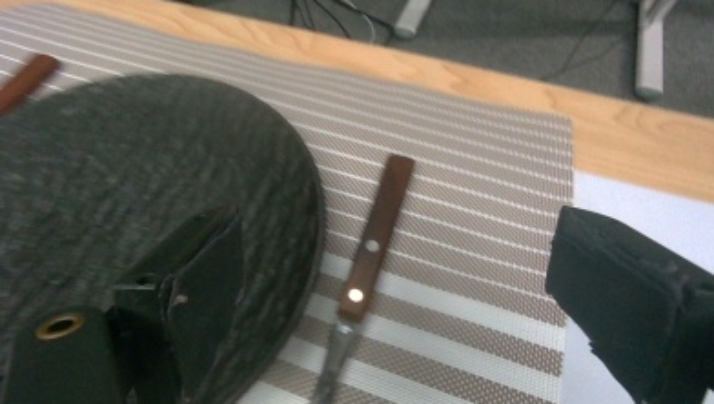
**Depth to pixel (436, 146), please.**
The depth is 0.248m.

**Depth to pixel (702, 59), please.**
The depth is 1.260m.

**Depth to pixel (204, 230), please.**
The depth is 0.079m.

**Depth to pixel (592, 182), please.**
The depth is 0.233m.

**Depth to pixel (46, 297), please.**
The depth is 0.182m.

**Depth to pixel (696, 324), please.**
The depth is 0.060m.

